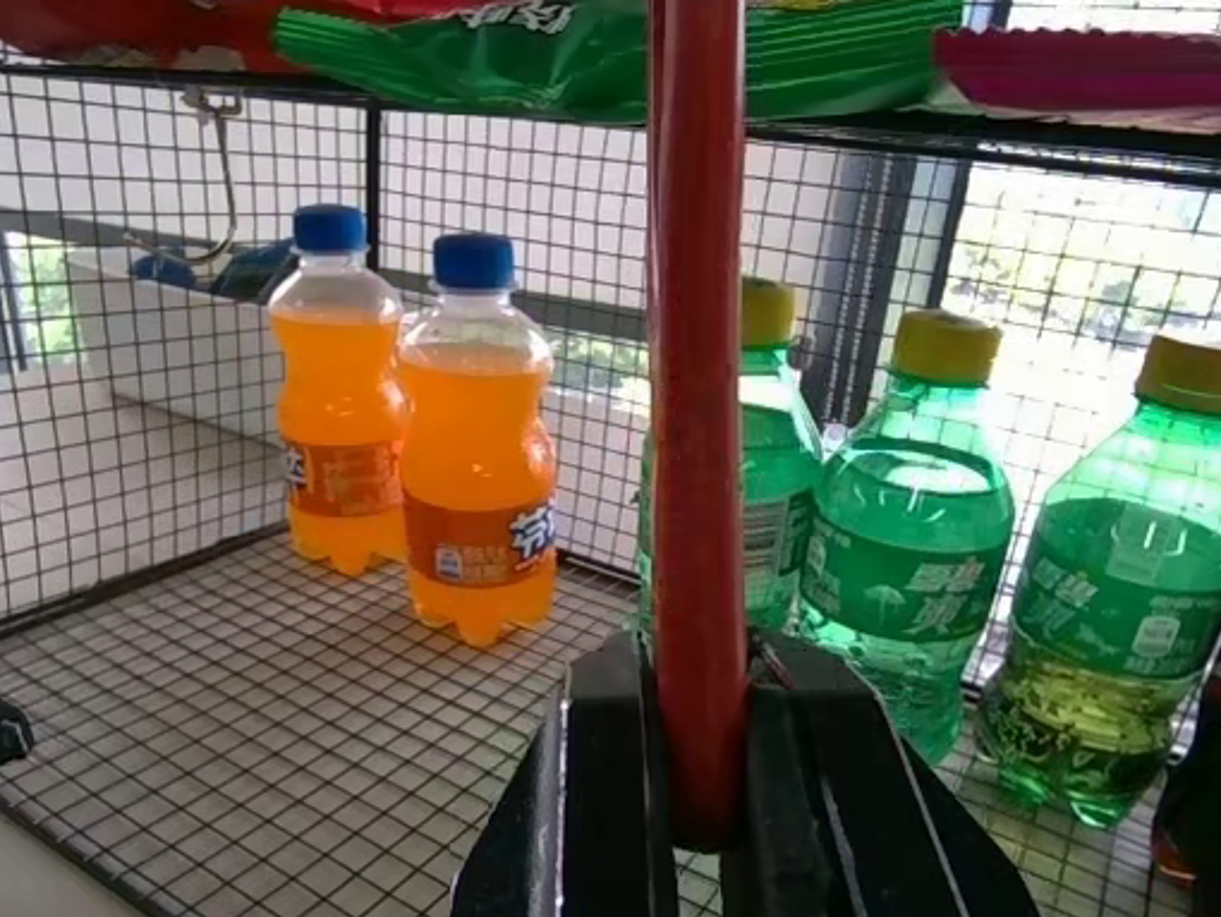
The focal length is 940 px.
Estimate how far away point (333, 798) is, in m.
0.306
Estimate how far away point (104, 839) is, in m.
0.282
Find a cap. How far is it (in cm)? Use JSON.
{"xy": [946, 348], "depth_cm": 27.2}
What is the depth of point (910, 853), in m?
0.063
